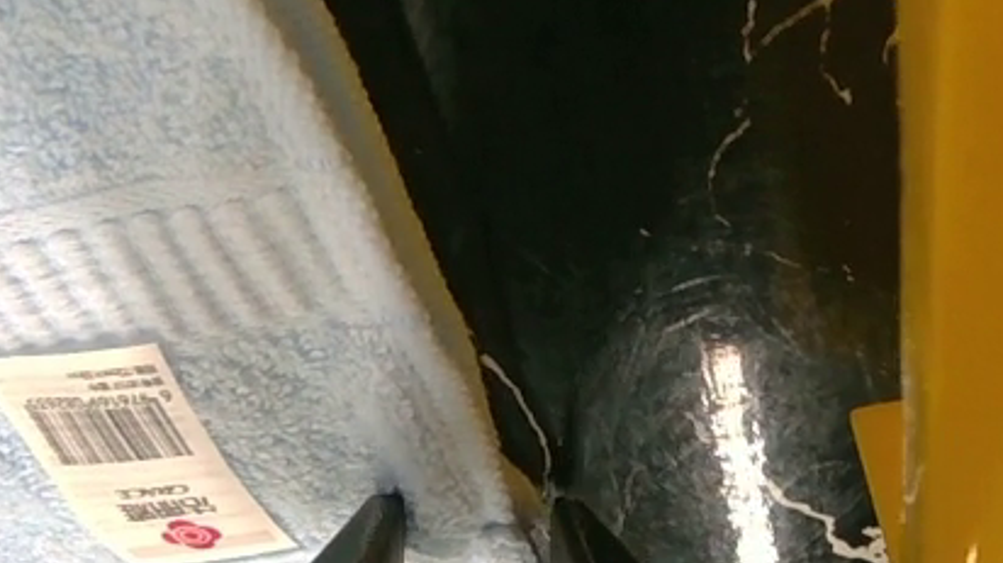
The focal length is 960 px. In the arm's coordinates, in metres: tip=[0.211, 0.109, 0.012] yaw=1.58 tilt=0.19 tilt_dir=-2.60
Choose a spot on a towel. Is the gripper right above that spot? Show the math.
Towel: at (30, 101)
Where the gripper would land: (477, 507)
Error right in the image ~ -0.050 m
Error up in the image ~ 0.068 m
Image right, in the arm's axes = (cos(yaw), sin(yaw)) = (cos(1.58), sin(1.58)) = (-0.009, 1.000)
Image up, in the arm's axes = (-sin(yaw), cos(yaw)) = (-1.000, -0.009)
Move = error right * image right + error up * image up = -0.050 * (-0.009, 1.000) + 0.068 * (-1.000, -0.009) = (-0.068, -0.051) m
Target = tip + move = (0.211, 0.109) + (-0.068, -0.051) = (0.143, 0.058) m
Length of the move = sqrt((-0.068)**2 + (-0.051)**2) = 0.085 m
Lined up (within 0.02 m)? 0.085 >= 0.02, so no
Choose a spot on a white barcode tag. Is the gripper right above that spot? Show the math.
White barcode tag: at (105, 417)
Where the gripper would land: (477, 507)
Error right in the image ~ -0.056 m
Error up in the image ~ 0.018 m
Image right, in the arm's axes = (cos(yaw), sin(yaw)) = (cos(1.58), sin(1.58)) = (-0.009, 1.000)
Image up, in the arm's axes = (-sin(yaw), cos(yaw)) = (-1.000, -0.009)
Move = error right * image right + error up * image up = -0.056 * (-0.009, 1.000) + 0.018 * (-1.000, -0.009) = (-0.017, -0.056) m
Target = tip + move = (0.211, 0.109) + (-0.017, -0.056) = (0.194, 0.053) m
Length of the move = sqrt((-0.017)**2 + (-0.056)**2) = 0.059 m
Lined up (within 0.02 m)? 0.059 >= 0.02, so no
